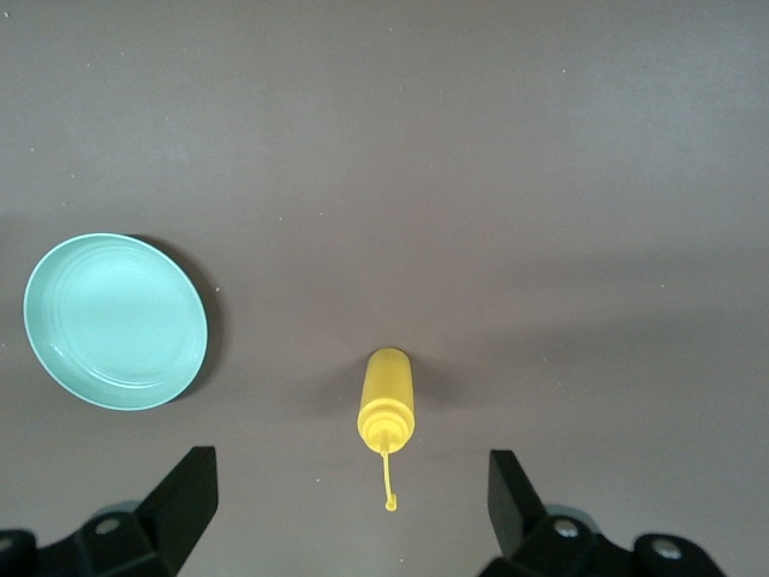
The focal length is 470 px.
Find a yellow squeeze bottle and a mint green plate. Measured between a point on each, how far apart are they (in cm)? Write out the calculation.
Yellow squeeze bottle: at (386, 417), depth ≈ 37.7 cm
Mint green plate: at (113, 313), depth ≈ 51.4 cm
Difference across the image ≈ 31.4 cm
Depth difference = 51.4 - 37.7 = 13.7 cm
Distance = √(difference across the image² + depth difference²) = √(31.4² + 13.7²) = 34.3 cm
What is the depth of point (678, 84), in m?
0.448
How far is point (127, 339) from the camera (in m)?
0.521
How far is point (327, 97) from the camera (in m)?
0.460
